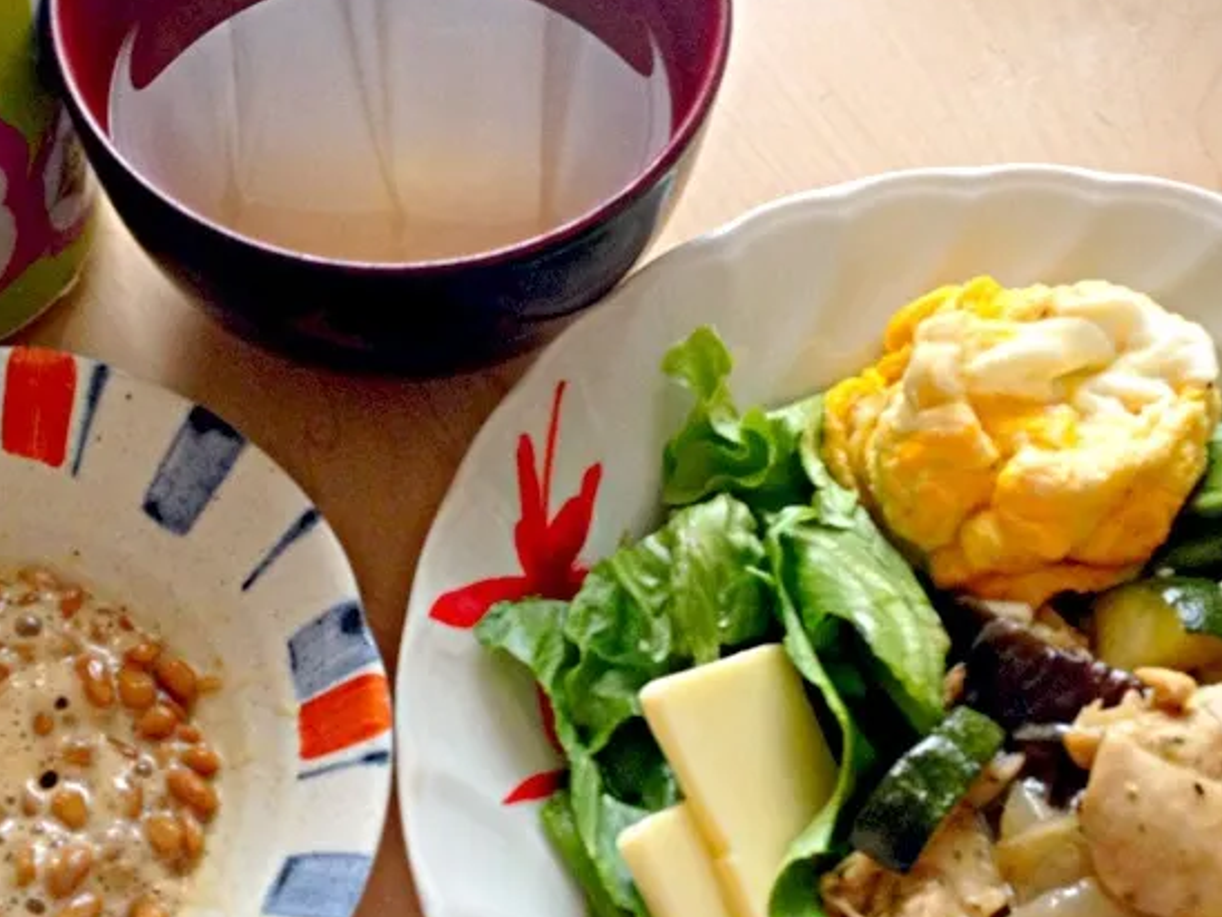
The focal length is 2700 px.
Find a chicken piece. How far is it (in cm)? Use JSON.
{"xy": [1182, 817], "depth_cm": 48.1}
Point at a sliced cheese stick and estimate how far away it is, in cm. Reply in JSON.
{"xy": [757, 808], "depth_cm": 49.9}
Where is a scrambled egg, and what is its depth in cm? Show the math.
Position in the image: (1026, 431)
Edge pixels: (826, 458), (1218, 409)
Apparent span = sqrt((1218 - 826)**2 + (458 - 409)**2) = 395 px
Real span ~ 7.7 cm
Distance from the camera = focal length * real span / apparent span = 2700 * 7.7 / 395 = 52.6 cm
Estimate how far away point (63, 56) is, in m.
0.500
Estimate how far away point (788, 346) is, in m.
0.561
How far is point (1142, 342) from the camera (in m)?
0.533
